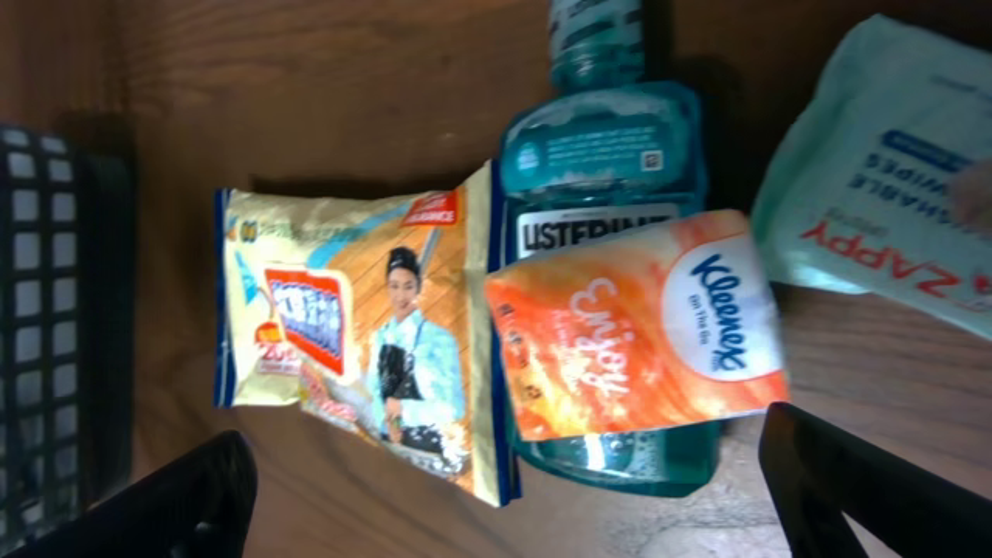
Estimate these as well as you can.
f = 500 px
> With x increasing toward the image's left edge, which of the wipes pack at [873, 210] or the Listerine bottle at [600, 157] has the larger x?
the Listerine bottle
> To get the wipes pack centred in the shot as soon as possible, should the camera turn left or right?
right
